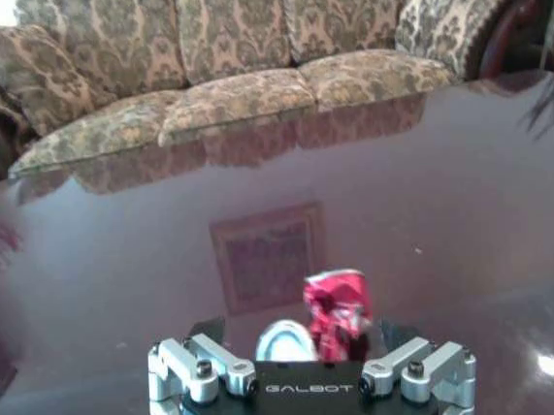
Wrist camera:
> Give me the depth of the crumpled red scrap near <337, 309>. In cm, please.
25.0 cm.
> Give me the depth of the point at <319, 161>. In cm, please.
57.4 cm.
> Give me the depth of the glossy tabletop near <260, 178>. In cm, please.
55.4 cm.
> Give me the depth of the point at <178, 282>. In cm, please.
37.7 cm.
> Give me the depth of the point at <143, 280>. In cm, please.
38.9 cm.
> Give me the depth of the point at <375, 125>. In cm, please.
66.6 cm.
